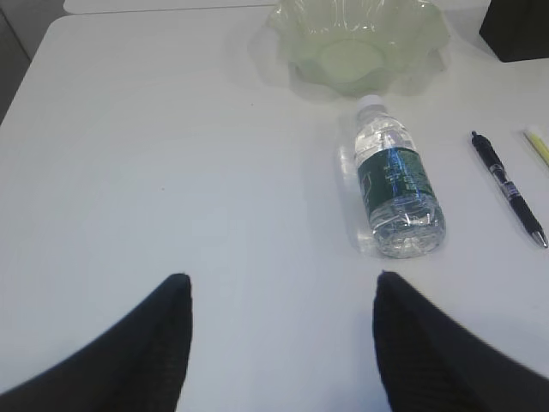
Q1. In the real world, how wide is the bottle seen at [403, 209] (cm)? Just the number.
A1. 5.5

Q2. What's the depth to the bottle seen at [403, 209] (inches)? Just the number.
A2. 13.6

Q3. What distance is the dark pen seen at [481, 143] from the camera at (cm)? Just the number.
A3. 45.2

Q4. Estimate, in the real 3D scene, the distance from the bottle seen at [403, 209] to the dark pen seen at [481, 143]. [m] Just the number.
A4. 0.170

